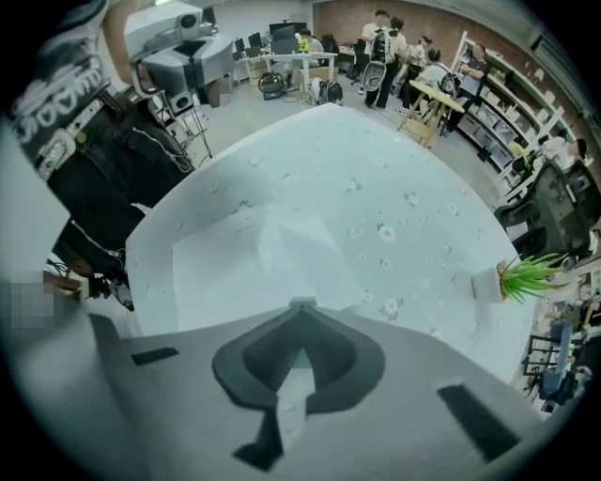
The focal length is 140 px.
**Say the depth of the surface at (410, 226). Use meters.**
0.160 m

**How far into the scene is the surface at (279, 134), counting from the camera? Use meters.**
0.244 m

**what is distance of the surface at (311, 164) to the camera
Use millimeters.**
206 mm

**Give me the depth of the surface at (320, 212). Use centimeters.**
17.5 cm

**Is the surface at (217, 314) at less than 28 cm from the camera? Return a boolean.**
true

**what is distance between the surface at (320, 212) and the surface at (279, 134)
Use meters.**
0.198 m

